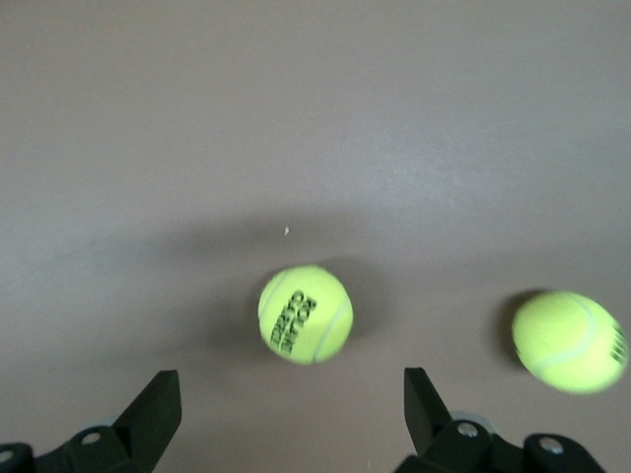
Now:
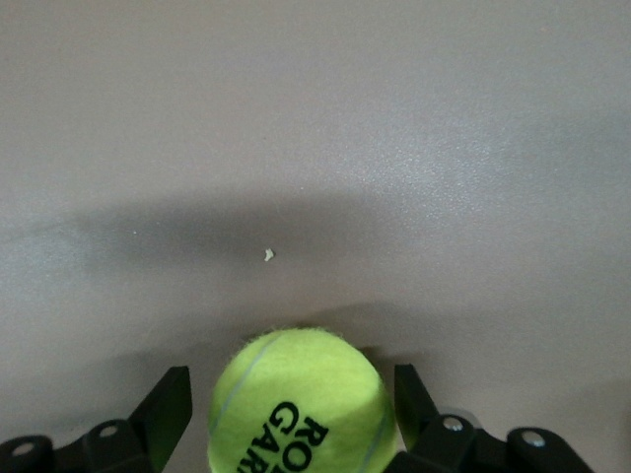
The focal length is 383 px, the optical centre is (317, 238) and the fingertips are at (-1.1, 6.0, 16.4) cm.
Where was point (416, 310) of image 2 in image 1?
[373, 262]
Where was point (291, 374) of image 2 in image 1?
[301, 284]
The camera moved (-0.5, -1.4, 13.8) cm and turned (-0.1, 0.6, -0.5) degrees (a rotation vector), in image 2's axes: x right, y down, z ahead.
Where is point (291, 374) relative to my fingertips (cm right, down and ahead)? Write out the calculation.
Same point in image 1: (301, 284)
Lens distortion: small
Without the rotation = (301, 284) rotated by (0.1, -0.6, 0.5) degrees = (297, 283)
Disparity in y = 283 − 374 = -91 px
Pixels from centre = 283 − 238 = 45 px
Depth = (focal length × move down − pixels from centre × move ahead) ÷ disparity = (383 × (-1.4) − 45 × 13.8) ÷ (-91) = (-536.2 − 621) ÷ (-91) = -1157.2 ÷ (-91) = 12.7 cm
Right of the camera = (x − centre x) × depth ÷ focal length = (291 − 317) × 12.7 ÷ 383 = -0.9 cm
Down from the camera = (y − centre y) × depth ÷ focal length = (374 − 238) × 12.7 ÷ 383 = 4.5 cm
From the fingertips = (right, down, depth) − fingertips = (-0.9, 4.5, 12.7) − (-1.1, 6.0, 16.4) = (0.2, -1.5, -3.7) cm
Between the fingers? no
